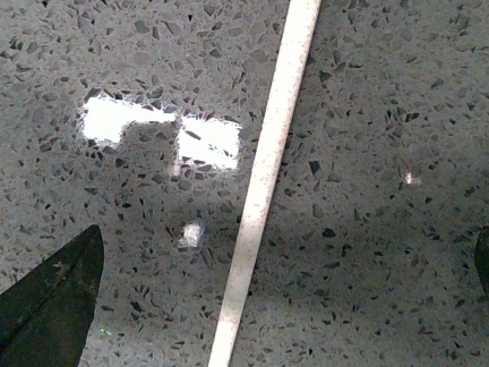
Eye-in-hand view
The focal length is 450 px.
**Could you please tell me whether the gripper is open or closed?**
Open

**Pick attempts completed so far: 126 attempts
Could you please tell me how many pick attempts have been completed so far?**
126 attempts

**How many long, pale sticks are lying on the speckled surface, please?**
There is one long, pale stick on the speckled surface.

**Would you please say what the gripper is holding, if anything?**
The gripper is not holding anything.

